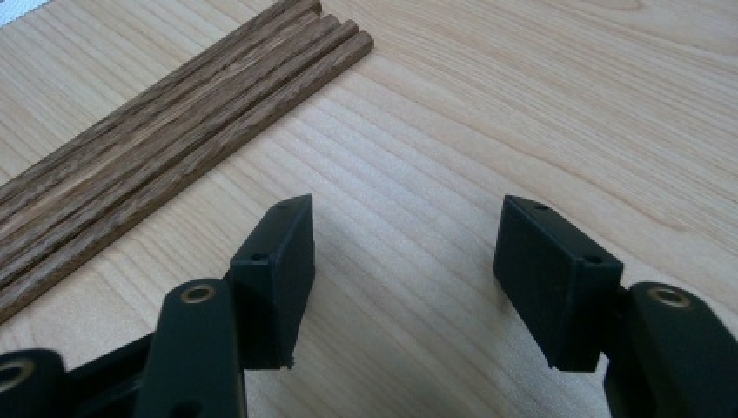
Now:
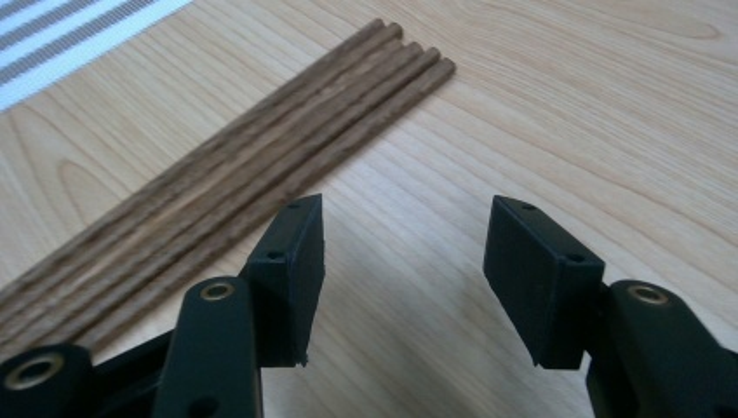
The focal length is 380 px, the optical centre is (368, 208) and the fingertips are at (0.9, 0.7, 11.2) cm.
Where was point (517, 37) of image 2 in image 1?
[442, 10]
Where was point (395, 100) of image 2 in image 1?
[307, 74]
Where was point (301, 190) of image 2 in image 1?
[201, 172]
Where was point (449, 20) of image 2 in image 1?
out of view
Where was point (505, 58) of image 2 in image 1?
[427, 30]
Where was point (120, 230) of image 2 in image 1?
out of view
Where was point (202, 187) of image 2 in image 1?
[90, 170]
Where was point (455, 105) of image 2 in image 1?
[371, 79]
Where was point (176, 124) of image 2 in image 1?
[71, 105]
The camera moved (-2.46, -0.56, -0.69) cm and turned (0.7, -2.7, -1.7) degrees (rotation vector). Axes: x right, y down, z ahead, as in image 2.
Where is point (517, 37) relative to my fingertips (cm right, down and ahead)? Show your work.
In image 1: (442, 10)
Lens distortion: small
Corrected for the turn = (442, 10) rotated by (-0.7, 2.7, 1.7) degrees = (466, 16)
Disparity in x = 466 - 517 = -51 px
Pixels from centre = 466 - 368 = 98 px
Depth = (focal length * move right - pixels from centre * move ahead) / disparity = (380 * (-2.46) - 98 * (-0.69)) / (-51) = (-934.8 - (-67.62)) / (-51) = -867.18 / (-51) = 17.0 cm
Right of the camera = (x - centre x) * depth / focal length = (517 - 368) * 17.0 / 380 = 6.7 cm
Down from the camera = (y - centre y) * depth / focal length = (37 - 208) * 17.0 / 380 = -7.7 cm
Offset = (right, down, depth) - fingertips = (6.7, -7.7, 17.0) - (0.9, 0.7, 11.2) = (5.8, -8.4, 5.8) cm
Between the fingers? no
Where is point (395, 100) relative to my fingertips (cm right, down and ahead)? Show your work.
In image 1: (307, 74)
Lens distortion: small
Corrected for the turn = (307, 74) rotated by (-0.7, 2.7, 1.7) degrees = (329, 79)
Disparity in x = 329 - 395 = -66 px
Pixels from centre = 329 - 368 = -39 px
Depth = (focal length * move right - pixels from centre * move ahead) / disparity = (380 * (-2.46) - (-39) * (-0.69)) / (-66) = (-934.8 - 26.91) / (-66) = -961.71 / (-66) = 14.6 cm
Right of the camera = (x - centre x) * depth / focal length = (395 - 368) * 14.6 / 380 = 1.0 cm
Down from the camera = (y - centre y) * depth / focal length = (100 - 208) * 14.6 / 380 = -4.1 cm
Offset = (right, down, depth) - fingertips = (1.0, -4.1, 14.6) - (0.9, 0.7, 11.2) = (0.1, -4.8, 3.4) cm
Between the fingers? no
